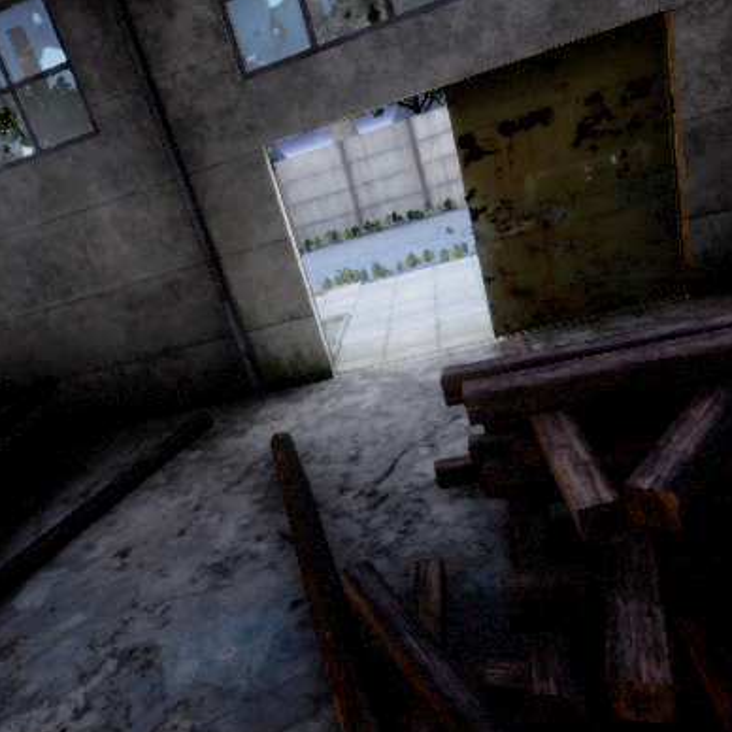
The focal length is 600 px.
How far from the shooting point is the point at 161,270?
32.6 ft

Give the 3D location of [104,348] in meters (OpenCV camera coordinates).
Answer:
(-4.76, -0.32, 10.57)

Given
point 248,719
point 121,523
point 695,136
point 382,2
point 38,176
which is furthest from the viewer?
point 382,2

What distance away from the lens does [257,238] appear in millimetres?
9627

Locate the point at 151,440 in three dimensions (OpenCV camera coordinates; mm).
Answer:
(-3714, 1287, 10048)

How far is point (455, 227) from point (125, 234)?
43.5ft

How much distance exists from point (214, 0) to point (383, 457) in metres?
6.69

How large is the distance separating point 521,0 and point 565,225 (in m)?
3.04

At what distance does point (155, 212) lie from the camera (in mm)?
9588

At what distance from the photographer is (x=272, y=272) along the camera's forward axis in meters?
9.81

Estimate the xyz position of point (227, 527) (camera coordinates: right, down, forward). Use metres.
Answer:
(-1.64, 1.89, 6.86)

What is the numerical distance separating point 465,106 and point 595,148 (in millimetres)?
1930

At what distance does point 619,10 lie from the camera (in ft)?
26.9

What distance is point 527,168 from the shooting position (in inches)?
361

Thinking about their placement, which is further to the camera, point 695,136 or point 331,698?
point 695,136

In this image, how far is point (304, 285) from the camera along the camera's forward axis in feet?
32.3

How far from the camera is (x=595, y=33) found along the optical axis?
27.9 ft

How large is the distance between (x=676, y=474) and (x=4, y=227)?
1065 centimetres

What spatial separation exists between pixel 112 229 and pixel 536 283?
691 cm

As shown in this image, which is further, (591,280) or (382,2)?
(382,2)

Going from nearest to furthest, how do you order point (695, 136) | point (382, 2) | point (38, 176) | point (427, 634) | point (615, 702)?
point (615, 702) < point (427, 634) < point (695, 136) < point (38, 176) < point (382, 2)

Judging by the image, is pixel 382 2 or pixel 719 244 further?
pixel 382 2

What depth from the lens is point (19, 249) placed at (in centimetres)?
1000
